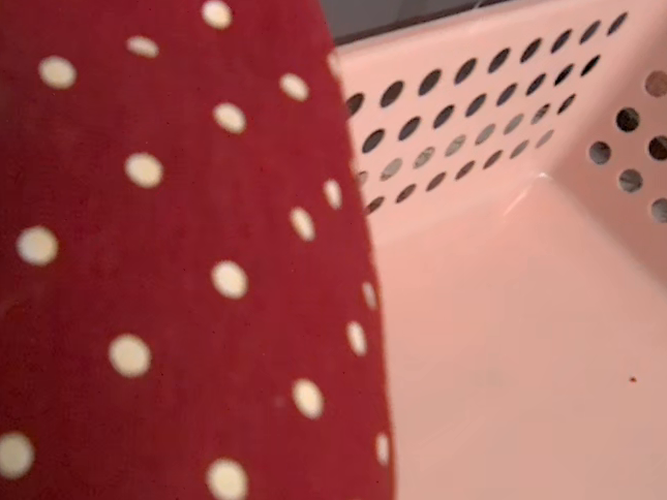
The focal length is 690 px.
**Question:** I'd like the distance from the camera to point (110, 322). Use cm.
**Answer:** 6.4 centimeters.

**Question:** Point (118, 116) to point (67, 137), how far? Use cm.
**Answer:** 0.7 centimeters.

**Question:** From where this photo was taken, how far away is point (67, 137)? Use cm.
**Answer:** 7.0 centimeters.

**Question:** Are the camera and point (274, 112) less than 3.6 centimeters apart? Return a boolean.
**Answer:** False

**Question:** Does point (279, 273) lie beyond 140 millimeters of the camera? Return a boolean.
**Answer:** False

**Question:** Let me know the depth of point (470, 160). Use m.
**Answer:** 0.262 meters.

